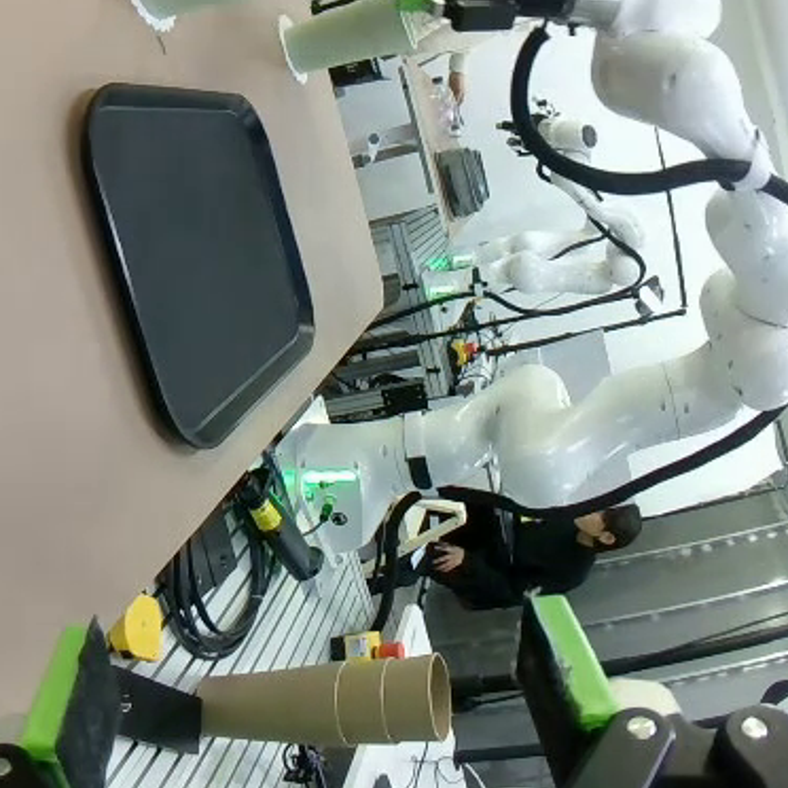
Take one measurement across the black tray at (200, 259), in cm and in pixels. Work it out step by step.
Actual size ≈ 26.8 cm
Edge pixels: (156, 87), (249, 413)
Apparent size = √((249 − 156)² + (413 − 87)²) = 339 px
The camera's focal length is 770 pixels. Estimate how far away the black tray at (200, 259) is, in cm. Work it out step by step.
Distance from the camera = focal length × actual size / apparent size = 770 × 26.8 / 339 = 60.9 cm
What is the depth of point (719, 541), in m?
3.84
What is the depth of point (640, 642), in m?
3.45
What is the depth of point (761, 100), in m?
3.41
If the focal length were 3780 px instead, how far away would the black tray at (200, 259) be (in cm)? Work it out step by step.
Distance from the camera = focal length × actual size / apparent size = 3780 × 26.8 / 339 = 298.8 cm
